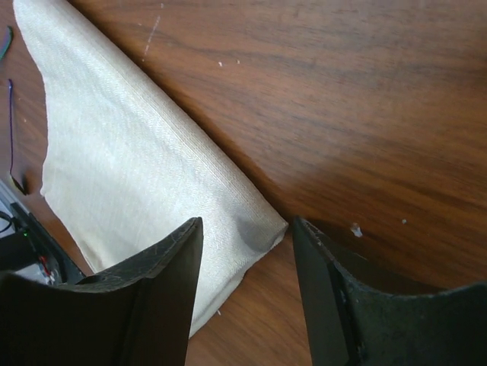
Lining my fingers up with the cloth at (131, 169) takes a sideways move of 91 millimetres left.
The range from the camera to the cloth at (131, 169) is 234 millimetres.
